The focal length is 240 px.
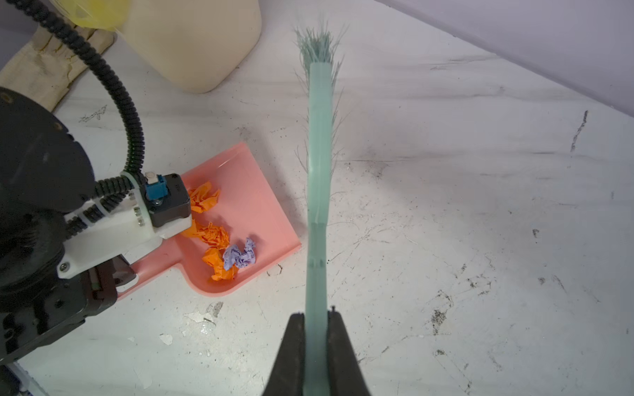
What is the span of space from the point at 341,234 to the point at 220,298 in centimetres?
17.6

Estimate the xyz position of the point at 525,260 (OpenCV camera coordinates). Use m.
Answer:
(0.269, 0.075, 0.311)

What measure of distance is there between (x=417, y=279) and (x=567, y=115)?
0.32 m

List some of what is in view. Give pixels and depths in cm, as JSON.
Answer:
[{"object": "pale green brush", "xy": [319, 150], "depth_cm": 9.5}, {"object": "pink dustpan", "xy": [249, 198], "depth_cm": 31.8}]

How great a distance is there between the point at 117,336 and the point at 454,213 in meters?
0.47

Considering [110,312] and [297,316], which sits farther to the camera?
[110,312]

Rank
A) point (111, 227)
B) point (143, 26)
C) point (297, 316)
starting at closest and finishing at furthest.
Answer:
point (297, 316)
point (111, 227)
point (143, 26)

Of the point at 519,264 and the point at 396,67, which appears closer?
the point at 519,264

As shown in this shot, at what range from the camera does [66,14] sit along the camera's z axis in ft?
0.75

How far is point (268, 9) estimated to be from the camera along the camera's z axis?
405mm

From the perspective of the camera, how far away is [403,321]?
30.0 cm

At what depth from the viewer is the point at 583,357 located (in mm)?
288

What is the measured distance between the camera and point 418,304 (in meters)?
0.30

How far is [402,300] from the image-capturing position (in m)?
0.30

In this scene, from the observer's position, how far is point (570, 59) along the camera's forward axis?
35.2 cm

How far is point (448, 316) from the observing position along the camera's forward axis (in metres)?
0.30

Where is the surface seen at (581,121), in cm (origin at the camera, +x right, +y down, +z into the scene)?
(38.6, -10.5, 34.8)

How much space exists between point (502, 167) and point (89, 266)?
468 millimetres
